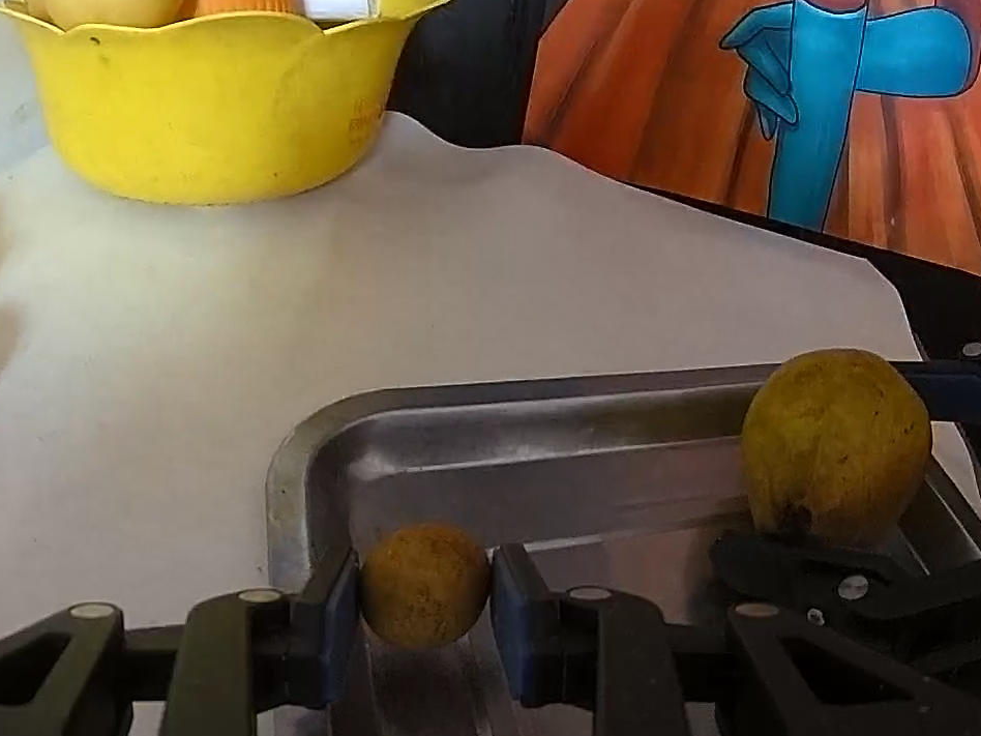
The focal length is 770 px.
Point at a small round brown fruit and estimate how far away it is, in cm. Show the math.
Location: (425, 588)
Edges: (424, 524), (424, 649)
Span in pixels = 649 - 524 = 125 px
Physical span: about 2.3 cm
Depth = focal length * physical span / span in pixels = 770 * 2.3 / 125 = 14.2 cm
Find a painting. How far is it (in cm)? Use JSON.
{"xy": [863, 22], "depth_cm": 55.0}
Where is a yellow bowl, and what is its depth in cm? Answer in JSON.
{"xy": [221, 105], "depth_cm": 28.4}
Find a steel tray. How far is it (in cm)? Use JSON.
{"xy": [501, 420], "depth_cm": 22.5}
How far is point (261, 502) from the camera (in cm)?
20.3
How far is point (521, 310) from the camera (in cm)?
30.2
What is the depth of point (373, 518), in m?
0.202
